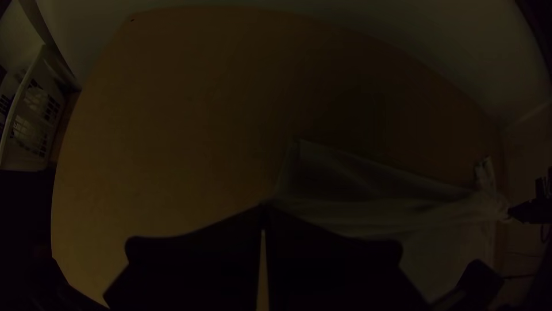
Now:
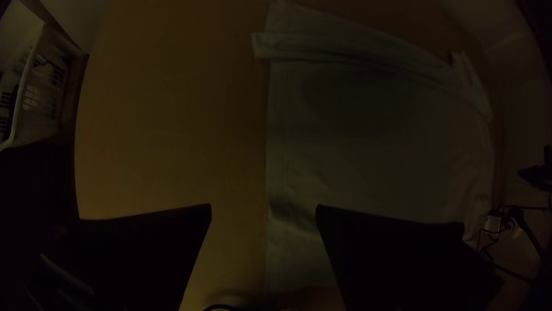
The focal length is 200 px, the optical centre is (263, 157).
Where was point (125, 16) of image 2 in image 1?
[101, 102]
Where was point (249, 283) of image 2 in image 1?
out of view
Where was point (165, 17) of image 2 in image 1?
[147, 133]
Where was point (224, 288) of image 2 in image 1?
out of view
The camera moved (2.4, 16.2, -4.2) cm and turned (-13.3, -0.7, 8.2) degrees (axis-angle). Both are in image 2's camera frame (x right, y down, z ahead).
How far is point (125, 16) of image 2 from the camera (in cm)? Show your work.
Same point in image 1: (101, 102)
Lens distortion: too large to triangulate
Estimated depth: about 21.0 cm
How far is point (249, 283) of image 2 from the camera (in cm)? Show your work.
Same point in image 1: out of view, so can't triangulate
Estimated depth: about 20.6 cm
